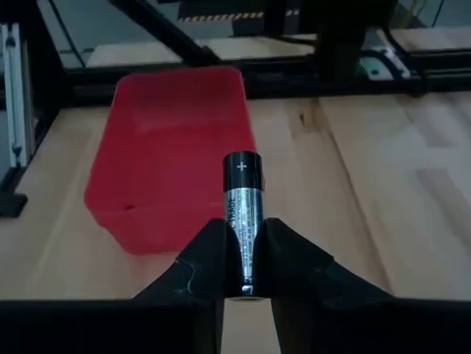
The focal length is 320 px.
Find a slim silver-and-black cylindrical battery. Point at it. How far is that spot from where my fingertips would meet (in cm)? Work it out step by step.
Where the fingertips would meet: at (242, 234), depth ≈ 10.9 cm
Slim silver-and-black cylindrical battery: at (242, 161), depth ≈ 11.4 cm
Ahead = object depth − fingertip depth = 11.4 − 10.9 = 0.5 cm
Right of the fingertips ≈ 0.1 cm
Down from the fingertips ≈ -2.5 cm
Total distance = √(ahead² + right² + down²) = √(0.5² + 0.1² + (-2.5)²) = 2.6 cm
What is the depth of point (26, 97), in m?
0.35
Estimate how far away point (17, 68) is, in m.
0.34
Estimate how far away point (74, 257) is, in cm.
26.7
